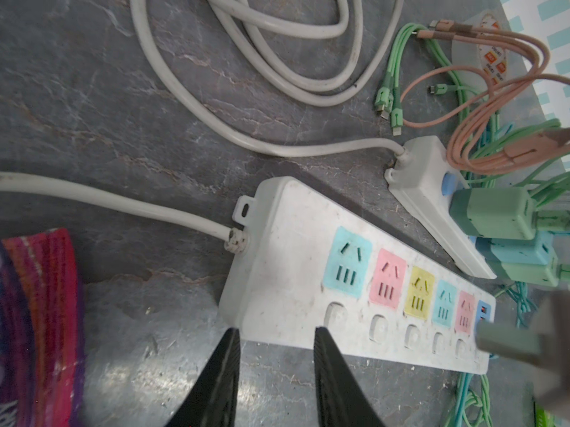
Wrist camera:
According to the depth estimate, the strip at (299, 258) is 126 mm from the camera.
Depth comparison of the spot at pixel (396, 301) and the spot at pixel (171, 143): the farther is the spot at pixel (396, 301).
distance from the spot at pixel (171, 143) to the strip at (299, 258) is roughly 86 mm
